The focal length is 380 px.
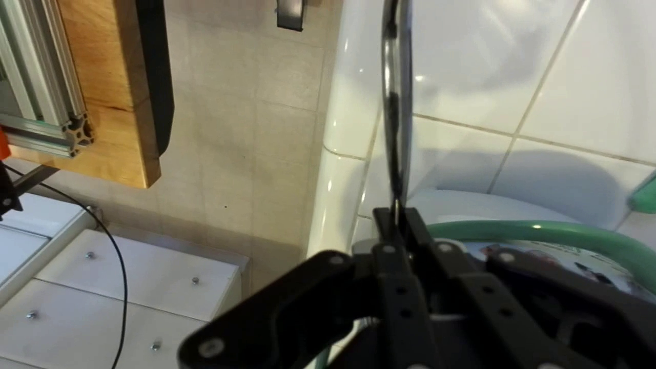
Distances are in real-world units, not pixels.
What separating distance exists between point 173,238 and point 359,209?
1.774 metres

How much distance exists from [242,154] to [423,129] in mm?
1311

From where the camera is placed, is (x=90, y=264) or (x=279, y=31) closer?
(x=279, y=31)

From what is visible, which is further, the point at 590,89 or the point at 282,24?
the point at 282,24

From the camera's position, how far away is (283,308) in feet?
0.318

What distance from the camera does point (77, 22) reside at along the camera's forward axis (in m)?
0.331

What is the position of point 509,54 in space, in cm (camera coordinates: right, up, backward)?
(12.1, 9.0, -25.5)

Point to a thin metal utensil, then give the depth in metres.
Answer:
(397, 102), 0.147 metres

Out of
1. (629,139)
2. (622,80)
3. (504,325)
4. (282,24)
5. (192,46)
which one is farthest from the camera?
(192,46)

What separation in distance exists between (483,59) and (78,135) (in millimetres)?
386

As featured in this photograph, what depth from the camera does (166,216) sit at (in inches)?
72.39

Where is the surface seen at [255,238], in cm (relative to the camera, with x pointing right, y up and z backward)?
(-36.2, -24.8, -182.0)

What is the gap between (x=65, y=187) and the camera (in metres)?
1.859

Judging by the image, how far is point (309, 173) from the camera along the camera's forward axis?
1534mm

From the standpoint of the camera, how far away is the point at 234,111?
4.644 feet

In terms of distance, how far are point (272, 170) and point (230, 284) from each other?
569 mm

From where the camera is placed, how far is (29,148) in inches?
14.93

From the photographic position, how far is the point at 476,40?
0.831 feet
